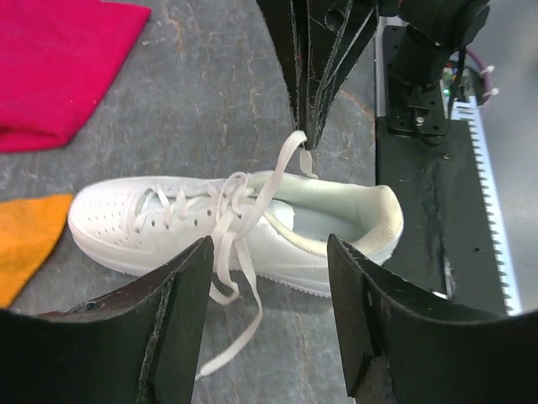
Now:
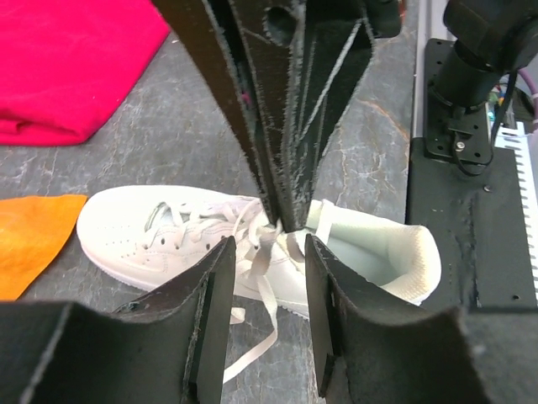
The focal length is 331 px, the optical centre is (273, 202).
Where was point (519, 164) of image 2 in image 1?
[473, 133]
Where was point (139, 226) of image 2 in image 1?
[129, 212]
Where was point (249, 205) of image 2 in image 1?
[229, 181]
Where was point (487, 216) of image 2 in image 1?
[448, 181]
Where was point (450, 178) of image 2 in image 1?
[413, 150]
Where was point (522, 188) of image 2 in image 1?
[477, 154]
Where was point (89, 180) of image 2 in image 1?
[74, 180]
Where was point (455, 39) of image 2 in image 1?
[407, 24]
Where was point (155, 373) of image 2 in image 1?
on the gripper
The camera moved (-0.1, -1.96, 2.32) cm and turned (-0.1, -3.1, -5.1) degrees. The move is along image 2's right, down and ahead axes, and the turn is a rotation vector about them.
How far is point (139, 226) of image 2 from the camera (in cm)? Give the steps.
Same point in image 1: (129, 212)
Lens distortion: small
Corrected for the turn = (129, 212) rotated by (0.1, 3.1, 5.1) degrees = (150, 199)
Shift in y = 199 - 226 = -27 px
Pixels from centre = 199 - 202 = -3 px
Depth = (focal length · move down - pixels from centre · move ahead) / shift = (331 · (-1.96) - (-3) · 2.32) / (-27) = (-648.76 - (-6.96)) / (-27) = -641.8 / (-27) = 23.8 cm
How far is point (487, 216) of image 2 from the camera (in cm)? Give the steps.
Same point in image 1: (448, 181)
Lens distortion: small
Corrected for the turn = (448, 181) rotated by (0.1, 3.1, 5.1) degrees = (473, 197)
Shift in y = 197 - 216 = -19 px
Pixels from centre = 197 - 202 = -5 px
Depth = (focal length · move down - pixels from centre · move ahead) / shift = (331 · (-1.96) - (-5) · 2.32) / (-19) = (-648.76 - (-11.6)) / (-19) = -637.16 / (-19) = 33.5 cm
